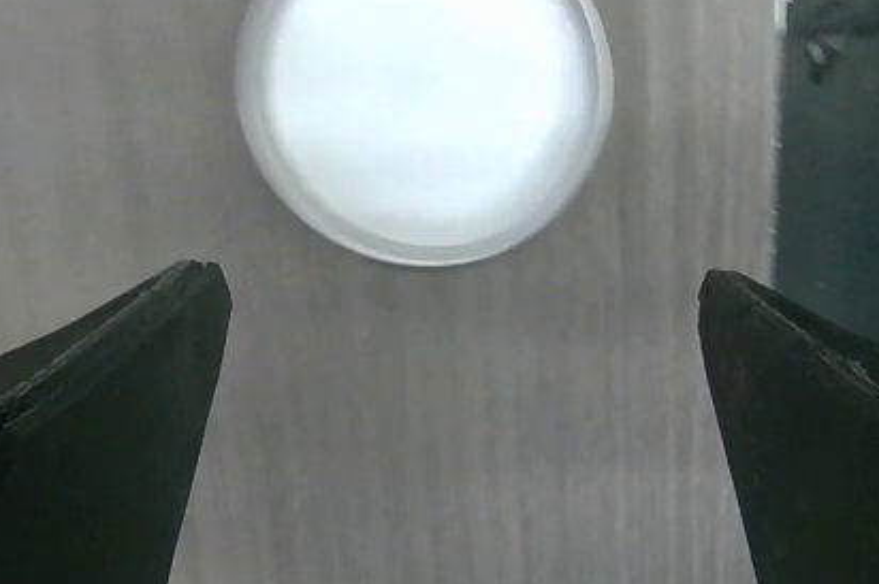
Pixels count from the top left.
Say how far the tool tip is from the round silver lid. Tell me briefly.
Around 70 millimeters, I'd say.
